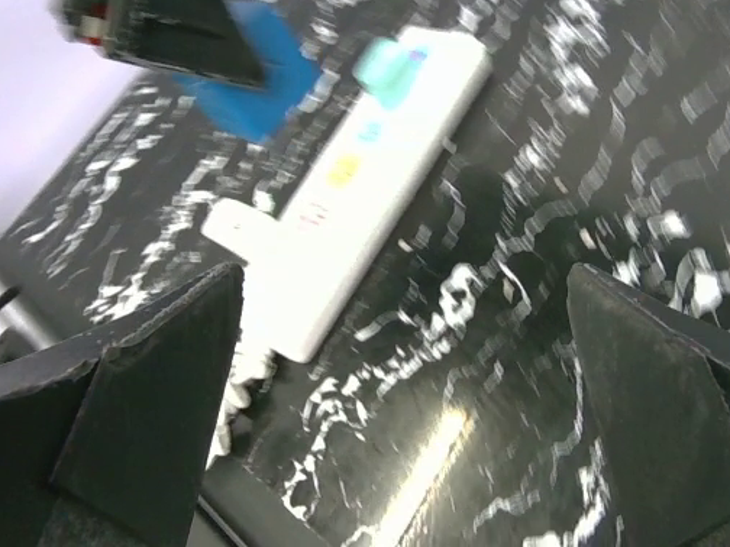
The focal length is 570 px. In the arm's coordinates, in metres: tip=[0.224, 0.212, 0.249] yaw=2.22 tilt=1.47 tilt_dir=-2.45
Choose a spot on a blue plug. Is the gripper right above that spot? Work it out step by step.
Blue plug: at (248, 113)
Where the gripper would land: (563, 444)
Offset right in the picture ≈ -0.126 m
Offset up in the picture ≈ 0.160 m
Picture right, in the arm's axes = (cos(yaw), sin(yaw)) = (cos(2.22), sin(2.22)) = (-0.605, 0.797)
Picture up, in the arm's axes = (-sin(yaw), cos(yaw)) = (-0.797, -0.605)
Move = offset right × picture right + offset up × picture up = -0.126 × (-0.605, 0.797) + 0.160 × (-0.797, -0.605) = (-0.051, -0.197) m
Goal = tip + move = (0.224, 0.212) + (-0.051, -0.197) = (0.173, 0.015) m
Distance to move = √((-0.051)² + (-0.197)²) = 0.203 m
Lined up (within 0.02 m)? 0.203 ≥ 0.02, so no
